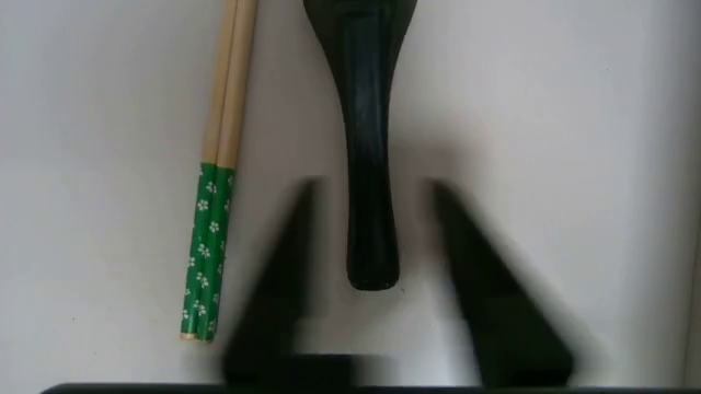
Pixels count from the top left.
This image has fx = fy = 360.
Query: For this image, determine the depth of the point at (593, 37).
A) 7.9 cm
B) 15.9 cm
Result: B
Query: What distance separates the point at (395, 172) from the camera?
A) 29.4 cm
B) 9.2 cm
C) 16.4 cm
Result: C
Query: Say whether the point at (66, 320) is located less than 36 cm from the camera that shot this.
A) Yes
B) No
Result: A
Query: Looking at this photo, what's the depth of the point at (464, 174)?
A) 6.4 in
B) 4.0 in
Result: A
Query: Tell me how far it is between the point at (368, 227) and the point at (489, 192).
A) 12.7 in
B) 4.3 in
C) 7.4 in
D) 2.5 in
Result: D
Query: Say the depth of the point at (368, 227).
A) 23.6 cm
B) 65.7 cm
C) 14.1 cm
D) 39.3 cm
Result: C
